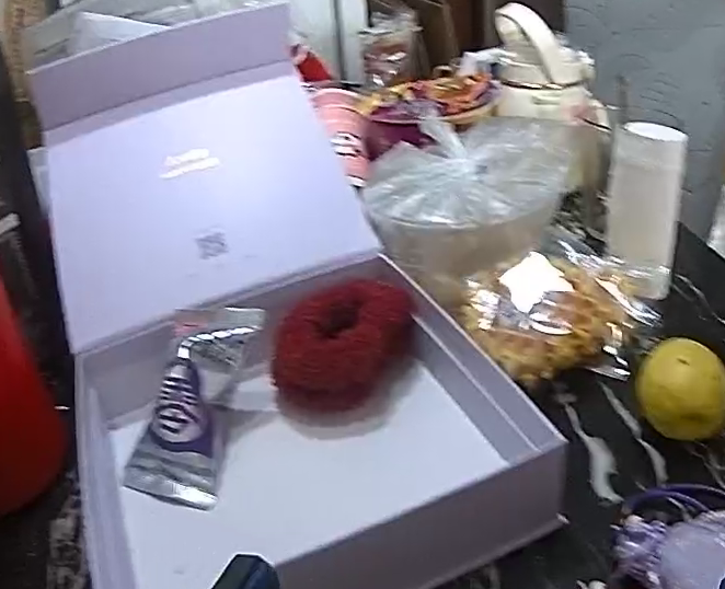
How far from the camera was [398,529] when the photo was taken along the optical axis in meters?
0.269

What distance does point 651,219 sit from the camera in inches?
17.70

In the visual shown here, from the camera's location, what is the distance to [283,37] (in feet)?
1.814

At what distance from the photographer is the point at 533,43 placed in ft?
1.826

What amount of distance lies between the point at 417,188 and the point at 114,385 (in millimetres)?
244

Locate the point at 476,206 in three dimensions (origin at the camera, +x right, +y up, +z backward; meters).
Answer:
(0.073, 0.058, -0.434)

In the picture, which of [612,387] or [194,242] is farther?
[194,242]

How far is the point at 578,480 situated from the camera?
13.34 inches

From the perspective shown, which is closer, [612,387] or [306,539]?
[306,539]

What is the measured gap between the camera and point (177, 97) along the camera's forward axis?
536 mm

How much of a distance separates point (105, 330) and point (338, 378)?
16.3cm

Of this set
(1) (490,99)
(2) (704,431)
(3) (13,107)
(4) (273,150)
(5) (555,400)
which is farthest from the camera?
(1) (490,99)

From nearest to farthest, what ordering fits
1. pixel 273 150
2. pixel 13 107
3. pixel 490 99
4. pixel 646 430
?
pixel 646 430 → pixel 13 107 → pixel 273 150 → pixel 490 99

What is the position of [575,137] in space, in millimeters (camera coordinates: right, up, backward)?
(156, 122, -482)

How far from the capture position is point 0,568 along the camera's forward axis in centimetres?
34.0

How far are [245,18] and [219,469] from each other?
1.196ft

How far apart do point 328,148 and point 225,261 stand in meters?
0.125

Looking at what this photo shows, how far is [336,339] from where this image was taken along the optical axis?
0.394m

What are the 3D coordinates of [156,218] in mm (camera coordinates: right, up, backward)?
(-150, 57, -469)

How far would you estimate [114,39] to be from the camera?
0.602 m

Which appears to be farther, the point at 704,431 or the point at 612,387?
the point at 612,387

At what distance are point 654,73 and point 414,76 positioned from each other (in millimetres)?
333

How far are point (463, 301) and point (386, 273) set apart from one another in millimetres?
59
